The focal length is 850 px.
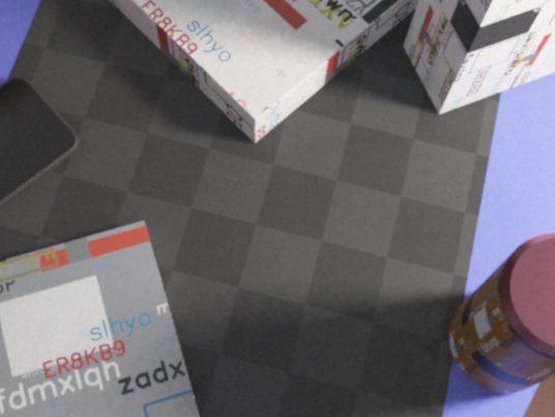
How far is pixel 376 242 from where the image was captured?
0.561 meters

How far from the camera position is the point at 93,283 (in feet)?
1.752

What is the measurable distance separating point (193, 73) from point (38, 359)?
214 mm

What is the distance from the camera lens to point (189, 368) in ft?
1.731

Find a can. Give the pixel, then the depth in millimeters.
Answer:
[536, 314], 422 millimeters

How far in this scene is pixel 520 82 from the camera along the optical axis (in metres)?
0.602

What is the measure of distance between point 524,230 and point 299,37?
198 mm

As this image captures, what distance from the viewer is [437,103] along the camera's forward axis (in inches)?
23.30

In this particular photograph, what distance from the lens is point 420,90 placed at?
602 millimetres

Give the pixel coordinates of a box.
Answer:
(261, 22)

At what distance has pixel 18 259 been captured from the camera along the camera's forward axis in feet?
1.763

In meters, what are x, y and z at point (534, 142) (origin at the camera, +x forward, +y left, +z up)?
(0.591, -0.179, 0.046)

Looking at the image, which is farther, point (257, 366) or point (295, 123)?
point (295, 123)

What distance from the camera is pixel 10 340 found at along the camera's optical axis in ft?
1.704

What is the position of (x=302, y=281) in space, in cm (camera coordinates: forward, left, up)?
(55.0, -1.6, -4.7)

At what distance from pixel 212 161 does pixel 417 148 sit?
0.141 meters

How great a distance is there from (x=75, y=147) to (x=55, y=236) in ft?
0.203

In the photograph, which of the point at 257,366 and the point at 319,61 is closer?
the point at 257,366
